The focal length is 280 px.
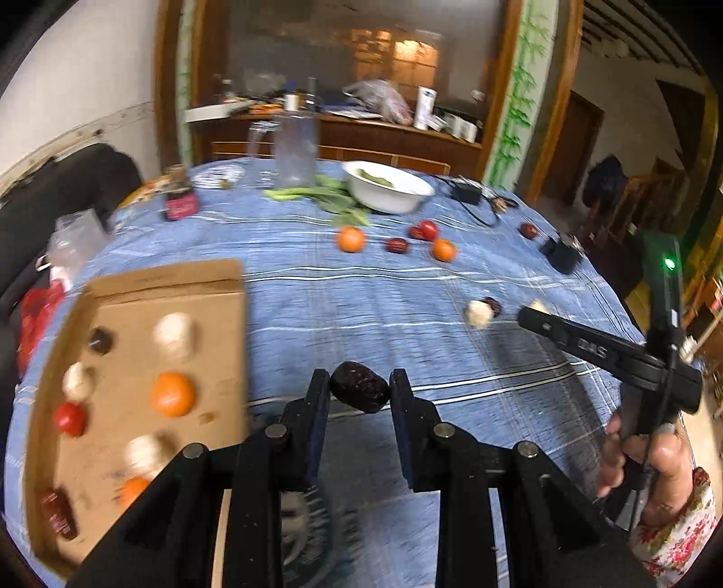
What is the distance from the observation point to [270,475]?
6.1 centimetres

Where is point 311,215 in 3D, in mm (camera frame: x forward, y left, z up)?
(398, 73, 133)

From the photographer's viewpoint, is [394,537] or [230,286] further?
[230,286]

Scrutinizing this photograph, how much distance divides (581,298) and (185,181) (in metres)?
0.658

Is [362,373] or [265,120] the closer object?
[362,373]

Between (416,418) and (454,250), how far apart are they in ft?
1.000

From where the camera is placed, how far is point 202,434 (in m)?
0.160

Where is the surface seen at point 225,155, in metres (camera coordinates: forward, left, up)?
(0.960, 0.574, 0.634)

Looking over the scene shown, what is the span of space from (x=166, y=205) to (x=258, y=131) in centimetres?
18.6

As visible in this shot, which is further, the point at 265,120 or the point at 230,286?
the point at 265,120

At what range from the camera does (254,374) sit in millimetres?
204

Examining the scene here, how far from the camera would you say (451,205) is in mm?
509

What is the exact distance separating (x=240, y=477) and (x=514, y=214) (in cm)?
68.3

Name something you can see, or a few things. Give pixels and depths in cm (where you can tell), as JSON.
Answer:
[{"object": "cardboard box", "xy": [212, 289], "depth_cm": 25.5}, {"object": "tomato", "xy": [68, 418]}, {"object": "clear jug", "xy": [294, 147]}, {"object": "dark red date", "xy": [360, 392], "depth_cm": 11.6}]

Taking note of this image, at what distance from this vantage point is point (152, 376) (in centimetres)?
18.0

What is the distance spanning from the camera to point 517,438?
0.615 feet

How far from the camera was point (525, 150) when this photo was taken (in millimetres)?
901

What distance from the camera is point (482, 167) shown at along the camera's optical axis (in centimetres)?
88.1
